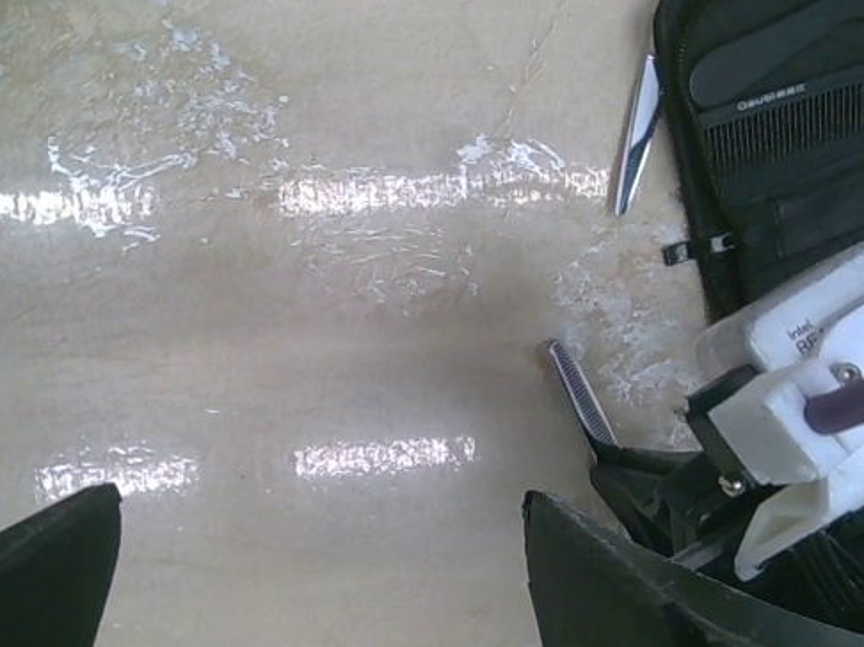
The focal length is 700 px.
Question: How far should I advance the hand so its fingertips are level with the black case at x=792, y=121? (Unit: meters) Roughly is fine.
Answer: around 0.19 m

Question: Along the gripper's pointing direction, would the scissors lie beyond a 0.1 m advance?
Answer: yes

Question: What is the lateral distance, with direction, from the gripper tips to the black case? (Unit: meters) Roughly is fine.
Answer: right: 0.19 m

